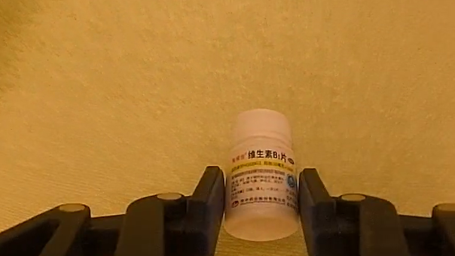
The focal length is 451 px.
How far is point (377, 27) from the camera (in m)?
0.214
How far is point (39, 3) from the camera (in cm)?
23.7
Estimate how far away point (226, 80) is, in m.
0.200
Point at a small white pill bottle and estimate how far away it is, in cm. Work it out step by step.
Location: (260, 168)
Endpoints: (228, 175), (297, 175)
Apparent size = 297 − 228 = 69 px
Actual size ≈ 2.2 cm
Depth = focal length × actual size / apparent size = 451 × 2.2 / 69 = 14.4 cm
